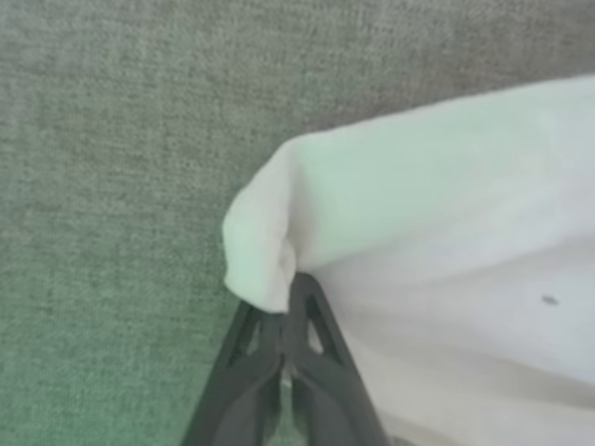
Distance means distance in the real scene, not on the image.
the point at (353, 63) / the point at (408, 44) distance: 1.1 cm
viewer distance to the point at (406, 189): 8.8 cm
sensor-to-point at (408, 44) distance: 9.5 cm
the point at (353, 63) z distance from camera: 9.5 cm
